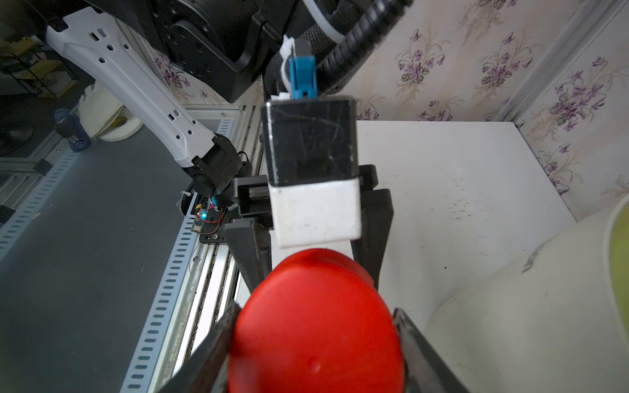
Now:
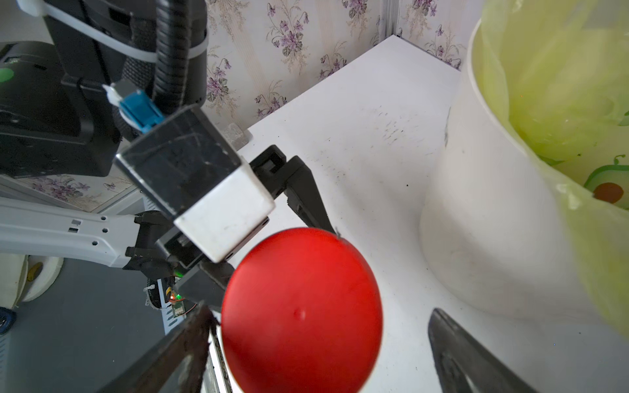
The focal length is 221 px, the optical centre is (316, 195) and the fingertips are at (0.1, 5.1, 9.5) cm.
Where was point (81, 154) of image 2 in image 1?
[228, 78]
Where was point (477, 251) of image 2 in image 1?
[491, 387]
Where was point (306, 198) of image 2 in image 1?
[372, 234]
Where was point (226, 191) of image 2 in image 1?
[329, 193]
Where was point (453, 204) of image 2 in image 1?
[494, 327]
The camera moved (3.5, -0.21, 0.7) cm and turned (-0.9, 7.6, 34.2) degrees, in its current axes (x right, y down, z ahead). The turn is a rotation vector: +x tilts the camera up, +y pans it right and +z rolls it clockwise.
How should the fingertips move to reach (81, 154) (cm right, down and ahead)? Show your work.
Same point in image 1: (228, 78)
Lens distortion: small, but non-square pixels can throw off triangulation
Depth ≈ 15.6 cm
Right of the camera ≈ -16.7 cm
Down from the camera ≈ -2.7 cm
Offset = (right, down, depth) − fingertips = (-16.7, -2.7, 15.6) − (0.1, 5.1, 9.5) = (-16.8, -7.8, 6.1) cm
Between the fingers? no
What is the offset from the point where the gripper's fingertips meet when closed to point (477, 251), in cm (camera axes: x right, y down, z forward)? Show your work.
Same point in image 1: (491, 387)
Lens distortion: small, but non-square pixels can throw off triangulation
Depth ≈ 20.9 cm
Right of the camera ≈ 15.2 cm
Down from the camera ≈ 5.0 cm
Offset = (right, down, depth) − fingertips = (15.2, 5.0, 20.9) − (0.1, 5.1, 9.5) = (15.1, -0.1, 11.4) cm
Between the fingers? no
